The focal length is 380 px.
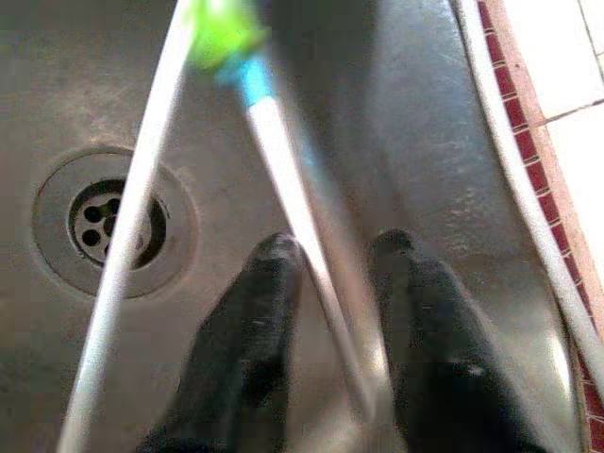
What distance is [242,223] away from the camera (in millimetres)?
259

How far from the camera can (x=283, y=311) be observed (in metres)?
0.066

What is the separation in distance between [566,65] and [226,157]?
0.237 m

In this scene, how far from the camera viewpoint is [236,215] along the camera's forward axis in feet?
0.845

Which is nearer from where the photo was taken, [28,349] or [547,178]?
[28,349]

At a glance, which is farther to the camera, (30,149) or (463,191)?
(463,191)

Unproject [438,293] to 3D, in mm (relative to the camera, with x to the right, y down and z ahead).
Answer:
(24, 13, 66)

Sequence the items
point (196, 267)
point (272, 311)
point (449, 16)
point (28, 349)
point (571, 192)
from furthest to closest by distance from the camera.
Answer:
1. point (571, 192)
2. point (196, 267)
3. point (449, 16)
4. point (28, 349)
5. point (272, 311)

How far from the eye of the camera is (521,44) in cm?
25.8

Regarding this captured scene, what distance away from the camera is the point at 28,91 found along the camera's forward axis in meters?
0.188

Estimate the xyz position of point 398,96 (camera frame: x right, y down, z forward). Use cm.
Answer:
(6.0, -7.5, 22.7)

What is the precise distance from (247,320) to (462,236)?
0.648ft

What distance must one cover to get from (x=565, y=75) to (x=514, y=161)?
10.8 cm

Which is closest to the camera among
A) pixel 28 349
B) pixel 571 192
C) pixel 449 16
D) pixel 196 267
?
pixel 28 349

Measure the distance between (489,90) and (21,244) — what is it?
24.4 cm

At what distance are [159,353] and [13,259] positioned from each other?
84 mm

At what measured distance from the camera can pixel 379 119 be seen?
23.8 centimetres

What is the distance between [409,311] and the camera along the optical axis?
6.5cm

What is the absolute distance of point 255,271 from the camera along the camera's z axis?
0.250 ft

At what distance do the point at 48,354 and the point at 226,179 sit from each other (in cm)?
13.9

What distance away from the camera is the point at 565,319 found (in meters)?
0.197

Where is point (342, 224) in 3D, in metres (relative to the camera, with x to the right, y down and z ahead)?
(0.032, 0.003, 0.279)

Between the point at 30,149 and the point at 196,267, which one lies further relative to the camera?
the point at 196,267
